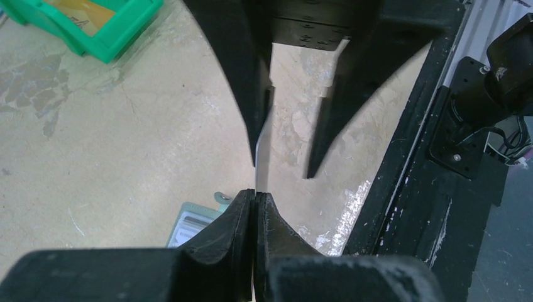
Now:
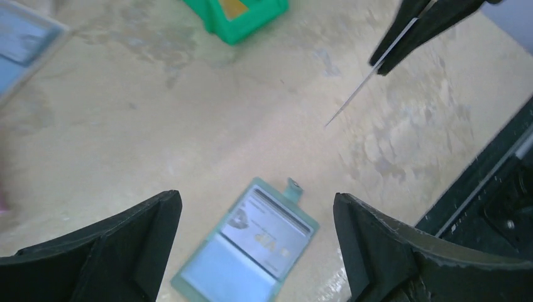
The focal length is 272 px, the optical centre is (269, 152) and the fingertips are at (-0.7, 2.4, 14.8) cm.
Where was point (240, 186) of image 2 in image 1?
[169, 219]
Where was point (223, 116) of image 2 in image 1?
[126, 146]
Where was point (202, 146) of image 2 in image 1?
[111, 189]
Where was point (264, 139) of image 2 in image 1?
[181, 156]
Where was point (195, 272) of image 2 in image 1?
out of view
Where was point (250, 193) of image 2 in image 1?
[180, 224]
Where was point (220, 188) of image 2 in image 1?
[147, 230]
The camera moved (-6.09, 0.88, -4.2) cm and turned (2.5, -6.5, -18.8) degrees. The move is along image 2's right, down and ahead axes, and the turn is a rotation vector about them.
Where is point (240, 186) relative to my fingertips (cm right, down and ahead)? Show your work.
Match in image 1: (169, 219)
Lens distortion: small
Without the rotation = (169, 219) rotated by (-2.5, 6.5, 18.8) degrees = (184, 199)
Parallax in x = 184 - 240 = -56 px
Pixels from centre = 184 - 269 = -85 px
Depth = (focal length * move right - pixels from centre * move ahead) / parallax = (272 * (-6.09) - (-85) * (-4.2)) / (-56) = (-1656.48 - 357) / (-56) = -2013.48 / (-56) = 36.0 cm
Right of the camera = (x - centre x) * depth / focal length = (240 - 269) * 36.0 / 272 = -3.8 cm
Down from the camera = (y - centre y) * depth / focal length = (186 - 152) * 36.0 / 272 = 4.5 cm
Offset = (right, down, depth) - fingertips = (-3.8, 4.5, 36.0) - (-0.7, 2.4, 14.8) = (-3.1, 2.1, 21.2) cm
Would closing now pinch that exact spot? no
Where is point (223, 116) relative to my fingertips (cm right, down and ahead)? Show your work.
Match in image 1: (126, 146)
Lens distortion: small
Without the rotation = (126, 146) rotated by (-2.5, 6.5, 18.8) degrees = (170, 119)
Parallax in x = 170 - 223 = -53 px
Pixels from centre = 170 - 269 = -99 px
Depth = (focal length * move right - pixels from centre * move ahead) / parallax = (272 * (-6.09) - (-99) * (-4.2)) / (-53) = (-1656.48 - 415.8) / (-53) = -2072.28 / (-53) = 39.1 cm
Right of the camera = (x - centre x) * depth / focal length = (223 - 269) * 39.1 / 272 = -6.6 cm
Down from the camera = (y - centre y) * depth / focal length = (116 - 152) * 39.1 / 272 = -5.2 cm
Offset = (right, down, depth) - fingertips = (-6.6, -5.2, 39.1) - (-0.7, 2.4, 14.8) = (-5.9, -7.6, 24.3) cm
Would closing now pinch that exact spot? no
